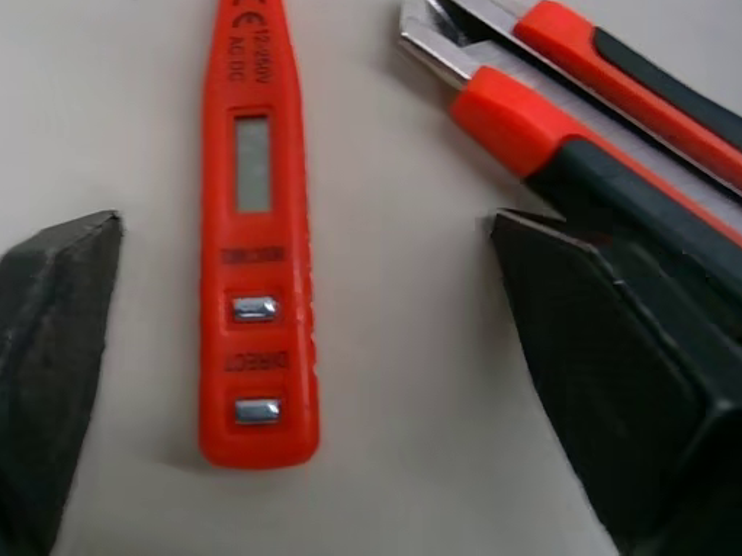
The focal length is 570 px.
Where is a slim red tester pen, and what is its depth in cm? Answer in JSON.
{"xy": [254, 224], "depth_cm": 9.7}
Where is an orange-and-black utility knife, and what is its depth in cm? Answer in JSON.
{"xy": [578, 137], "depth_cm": 9.9}
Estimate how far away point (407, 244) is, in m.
0.107
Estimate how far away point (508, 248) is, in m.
0.094
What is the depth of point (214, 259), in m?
0.096
